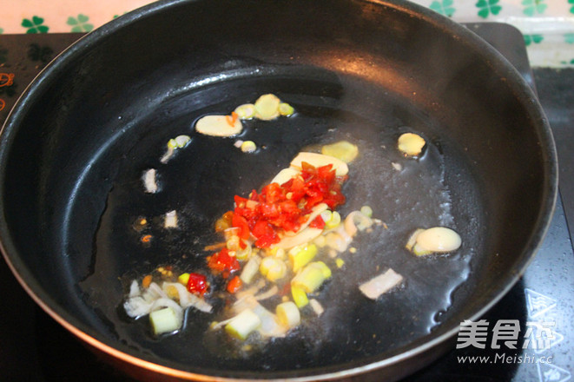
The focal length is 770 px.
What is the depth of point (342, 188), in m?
0.416
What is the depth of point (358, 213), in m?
0.403
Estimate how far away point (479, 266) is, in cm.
38.3
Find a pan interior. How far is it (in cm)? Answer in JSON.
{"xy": [246, 172], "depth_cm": 43.0}
